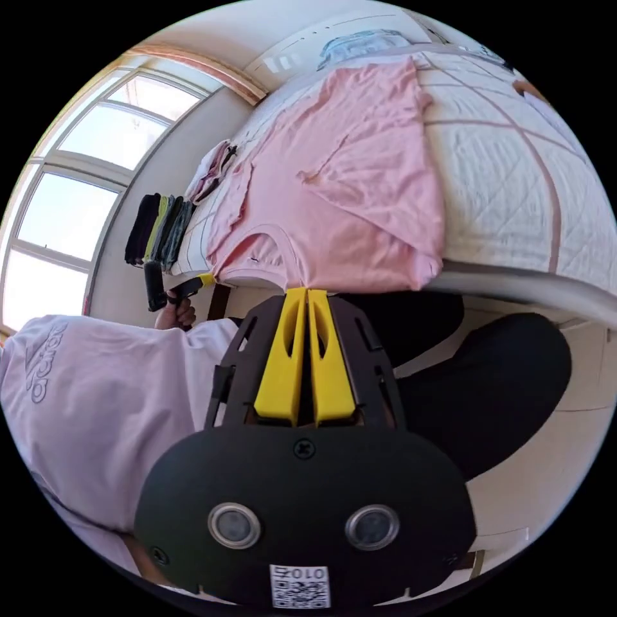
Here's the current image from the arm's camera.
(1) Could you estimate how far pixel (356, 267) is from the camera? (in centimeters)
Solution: ~16.3 centimeters.
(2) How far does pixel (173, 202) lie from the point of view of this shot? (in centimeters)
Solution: ~58.3 centimeters.
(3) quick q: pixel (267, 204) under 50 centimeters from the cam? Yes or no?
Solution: Yes.
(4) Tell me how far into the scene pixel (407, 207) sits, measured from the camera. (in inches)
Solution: ~5.0 inches.
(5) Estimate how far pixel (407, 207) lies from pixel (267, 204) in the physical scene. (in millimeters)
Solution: ~202 millimeters.
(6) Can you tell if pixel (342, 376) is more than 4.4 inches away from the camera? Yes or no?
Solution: No.
